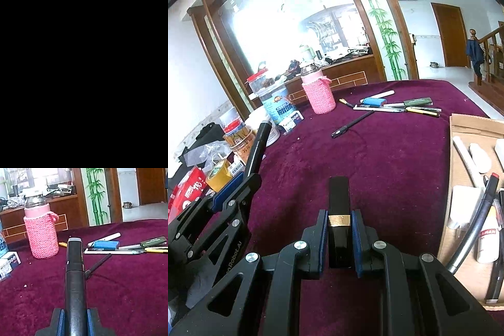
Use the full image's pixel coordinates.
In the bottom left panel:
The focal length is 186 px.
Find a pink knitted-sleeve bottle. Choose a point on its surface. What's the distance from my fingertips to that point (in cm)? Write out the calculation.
Where the fingertips would meet: pixel (73, 313), depth ~ 13.1 cm
Pink knitted-sleeve bottle: pixel (40, 233), depth ~ 46.8 cm
Ahead = object depth - fingertip depth = 46.8 - 13.1 = 33.7 cm
Right of the fingertips ~ -8.6 cm
Down from the fingertips ~ -11.7 cm
Total distance = sqrt(ahead**2 + right**2 + down**2) = sqrt(33.7**2 + (-8.6)**2 + (-11.7)**2) = 36.7 cm
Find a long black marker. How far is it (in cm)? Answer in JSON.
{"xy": [74, 284], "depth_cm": 12.9}
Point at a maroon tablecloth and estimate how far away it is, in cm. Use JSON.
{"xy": [144, 284], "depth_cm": 32.6}
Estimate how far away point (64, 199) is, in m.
1.156
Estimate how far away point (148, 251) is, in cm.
43.7
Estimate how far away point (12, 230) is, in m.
1.148
